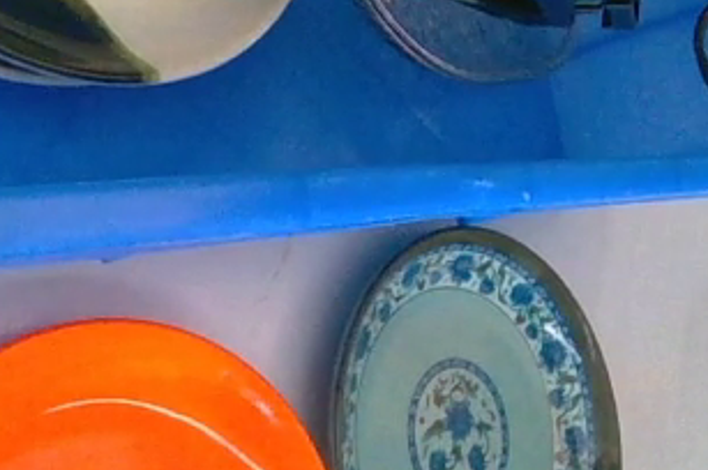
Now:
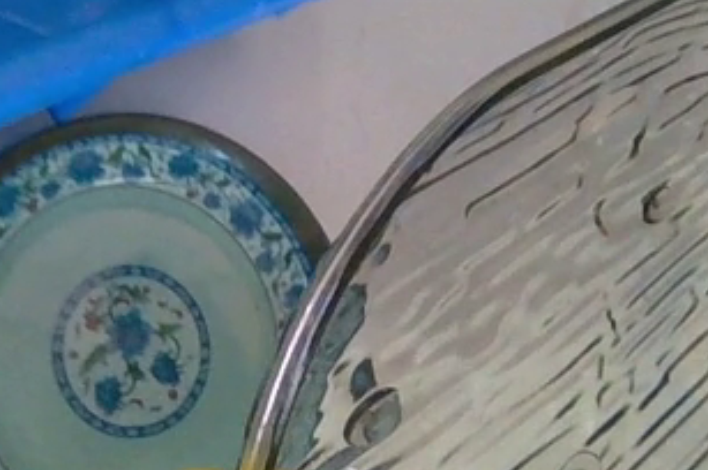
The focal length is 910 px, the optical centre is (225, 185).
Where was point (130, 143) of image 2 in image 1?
[496, 261]
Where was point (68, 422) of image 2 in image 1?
out of view
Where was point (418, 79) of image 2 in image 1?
[667, 291]
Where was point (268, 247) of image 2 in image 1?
[562, 386]
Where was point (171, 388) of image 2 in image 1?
out of view
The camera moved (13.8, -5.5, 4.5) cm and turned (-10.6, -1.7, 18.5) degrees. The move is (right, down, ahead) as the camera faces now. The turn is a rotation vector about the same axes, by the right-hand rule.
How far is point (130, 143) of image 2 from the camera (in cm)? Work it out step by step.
Match in image 1: (496, 261)
Lens distortion: small
Corrected for the turn = (496, 261) rotated by (10.6, 1.7, -18.5) degrees = (511, -1)
Parallax in x = 511 - 130 = 381 px
Pixels from centre = 511 - 225 = 286 px
Depth = (focal length * move right - pixels from centre * move ahead) / parallax = (910 * 13.8 - 286 * 4.5) / 381 = (12558 - 1287) / 381 = 11271 / 381 = 29.6 cm
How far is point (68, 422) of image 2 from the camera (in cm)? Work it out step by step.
Match in image 1: out of view, so can't triangulate
Depth by eye: about 27.2 cm
